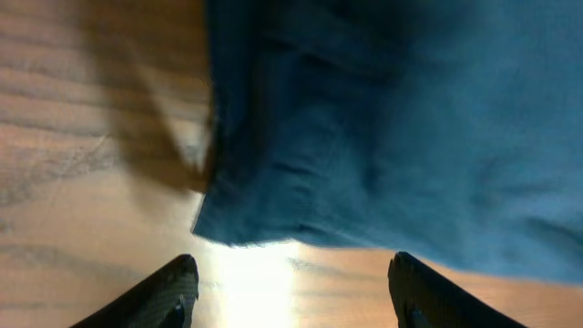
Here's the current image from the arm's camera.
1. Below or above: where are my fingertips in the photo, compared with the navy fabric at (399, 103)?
below
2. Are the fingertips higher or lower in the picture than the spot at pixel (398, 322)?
higher
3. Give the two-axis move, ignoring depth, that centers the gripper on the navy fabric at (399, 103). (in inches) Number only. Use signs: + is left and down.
(-1.6, -1.7)
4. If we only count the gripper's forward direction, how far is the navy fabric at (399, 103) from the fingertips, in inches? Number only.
1.5
